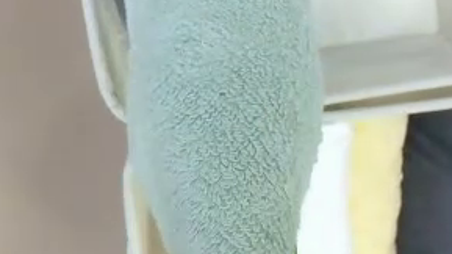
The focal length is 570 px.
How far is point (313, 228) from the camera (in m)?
0.354
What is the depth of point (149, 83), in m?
0.127
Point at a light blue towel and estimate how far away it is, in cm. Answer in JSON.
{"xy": [226, 72], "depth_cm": 12.3}
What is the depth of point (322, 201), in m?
0.351
